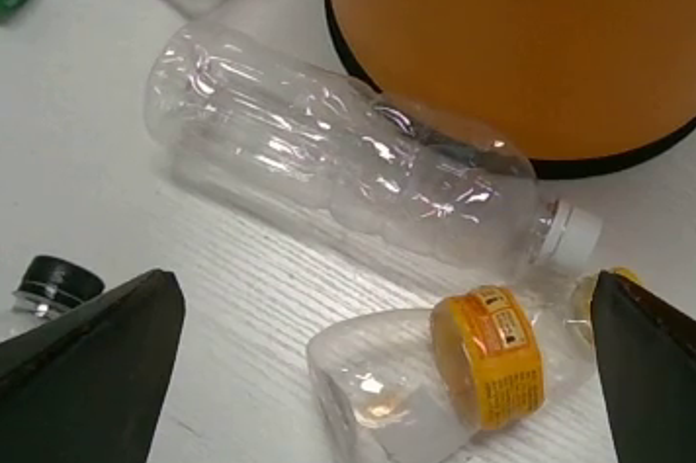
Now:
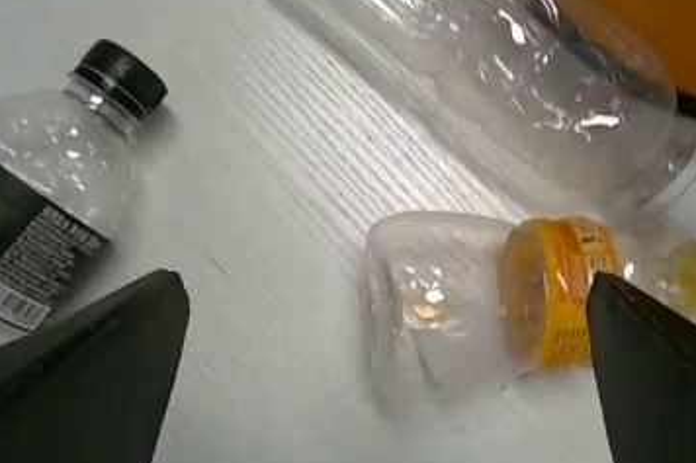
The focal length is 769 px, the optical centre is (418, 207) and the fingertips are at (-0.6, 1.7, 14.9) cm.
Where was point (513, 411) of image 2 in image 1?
out of view
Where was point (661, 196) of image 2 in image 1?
[544, 248]
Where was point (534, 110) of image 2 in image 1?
[418, 208]
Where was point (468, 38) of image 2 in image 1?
[346, 167]
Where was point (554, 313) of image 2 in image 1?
[479, 372]
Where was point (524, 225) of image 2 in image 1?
[438, 306]
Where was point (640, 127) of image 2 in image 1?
[510, 198]
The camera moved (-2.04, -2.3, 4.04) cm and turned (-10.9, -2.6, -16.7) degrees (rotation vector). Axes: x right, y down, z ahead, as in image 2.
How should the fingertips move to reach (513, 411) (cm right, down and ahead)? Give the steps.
In image 1: out of view, so can't triangulate
Depth by eye ≈ 30.5 cm
Right of the camera = (x - centre x) × depth / focal length = (513 - 418) × 30.5 / 769 = 3.8 cm
Down from the camera = (y - centre y) × depth / focal length = (411 - 207) × 30.5 / 769 = 8.1 cm
Offset = (right, down, depth) - fingertips = (3.8, 8.1, 30.5) - (-0.6, 1.7, 14.9) = (4.4, 6.4, 15.6) cm
Is that point where the fingertips would close? no
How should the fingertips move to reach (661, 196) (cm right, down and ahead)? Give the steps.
In image 1: (544, 248)
Lens distortion: small
With the camera's turn undone = (544, 248) rotated by (10.9, 2.6, 16.7) degrees = (584, 143)
Disparity in x = 584 - 661 = -77 px
Pixels from centre = 584 - 418 = 166 px
Depth = (focal length × move right - pixels from centre × move ahead) / disparity = (769 × (-2.04) - 166 × 4.04) / (-77) = (-1568.76 - 670.64) / (-77) = -2239.4 / (-77) = 29.1 cm
Right of the camera = (x - centre x) × depth / focal length = (661 - 418) × 29.1 / 769 = 9.2 cm
Down from the camera = (y - centre y) × depth / focal length = (196 - 207) × 29.1 / 769 = -0.4 cm
Offset = (right, down, depth) - fingertips = (9.2, -0.4, 29.1) - (-0.6, 1.7, 14.9) = (9.8, -2.1, 14.2) cm
Is that point where the fingertips would close? no
